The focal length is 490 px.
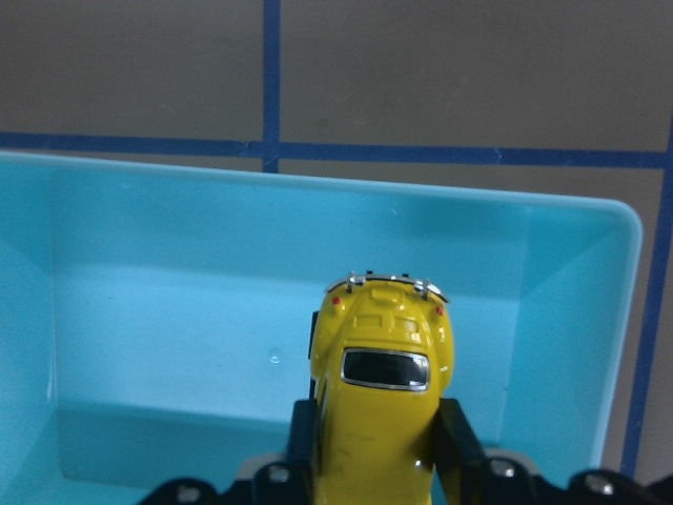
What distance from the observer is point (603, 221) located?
21.6 centimetres

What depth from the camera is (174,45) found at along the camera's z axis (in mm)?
291

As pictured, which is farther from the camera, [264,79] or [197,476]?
[197,476]

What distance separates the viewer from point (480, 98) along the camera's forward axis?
11.23 inches

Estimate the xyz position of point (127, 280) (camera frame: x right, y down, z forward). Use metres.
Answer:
(-0.138, 0.020, 0.311)

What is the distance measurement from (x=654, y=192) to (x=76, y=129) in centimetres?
35.4

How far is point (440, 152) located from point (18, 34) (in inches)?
10.51

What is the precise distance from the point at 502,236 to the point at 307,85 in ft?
0.48

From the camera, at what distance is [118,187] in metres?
0.30

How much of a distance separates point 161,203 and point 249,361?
11.4 cm

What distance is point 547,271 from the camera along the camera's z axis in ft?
0.91

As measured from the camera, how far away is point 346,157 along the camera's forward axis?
0.968 ft

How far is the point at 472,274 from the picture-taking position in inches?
11.75

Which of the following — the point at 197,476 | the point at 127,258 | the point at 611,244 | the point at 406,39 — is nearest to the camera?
the point at 611,244

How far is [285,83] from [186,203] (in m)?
0.10

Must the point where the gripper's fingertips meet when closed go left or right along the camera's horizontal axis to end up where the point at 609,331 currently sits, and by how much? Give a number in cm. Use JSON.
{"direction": "right", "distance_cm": 10.6}

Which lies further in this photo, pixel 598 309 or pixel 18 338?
pixel 18 338

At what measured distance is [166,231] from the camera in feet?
1.00

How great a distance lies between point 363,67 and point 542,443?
0.769 feet

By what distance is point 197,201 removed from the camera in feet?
0.98

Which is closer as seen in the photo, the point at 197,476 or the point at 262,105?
the point at 262,105

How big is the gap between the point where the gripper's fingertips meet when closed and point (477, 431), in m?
0.18

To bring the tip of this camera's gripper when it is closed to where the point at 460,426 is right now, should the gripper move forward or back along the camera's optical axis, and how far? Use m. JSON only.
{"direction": "back", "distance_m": 0.023}

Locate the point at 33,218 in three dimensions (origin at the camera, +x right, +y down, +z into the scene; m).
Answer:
(-0.188, -0.019, 0.294)

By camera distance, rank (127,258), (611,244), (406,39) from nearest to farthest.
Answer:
(611,244) < (406,39) < (127,258)

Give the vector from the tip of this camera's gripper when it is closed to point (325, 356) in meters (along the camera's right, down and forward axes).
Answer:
(-0.016, -0.027, -0.008)

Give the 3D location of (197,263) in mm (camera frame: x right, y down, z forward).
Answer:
(-92, 9, 306)
